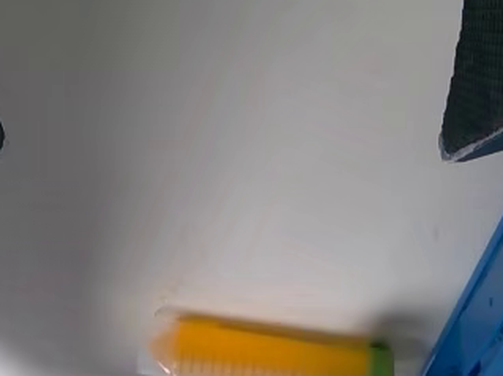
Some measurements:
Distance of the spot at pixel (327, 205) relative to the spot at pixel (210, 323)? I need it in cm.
10.7 centimeters.
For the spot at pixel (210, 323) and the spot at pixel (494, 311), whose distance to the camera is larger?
The spot at pixel (210, 323).
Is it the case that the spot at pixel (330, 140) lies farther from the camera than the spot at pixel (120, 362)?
No.
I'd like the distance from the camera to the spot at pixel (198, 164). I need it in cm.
22.0 centimeters.
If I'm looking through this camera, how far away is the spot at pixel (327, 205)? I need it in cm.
22.4 centimeters.
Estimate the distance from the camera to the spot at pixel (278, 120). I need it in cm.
19.8 centimeters.
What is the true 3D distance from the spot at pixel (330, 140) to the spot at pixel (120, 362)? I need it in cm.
21.3 centimeters.
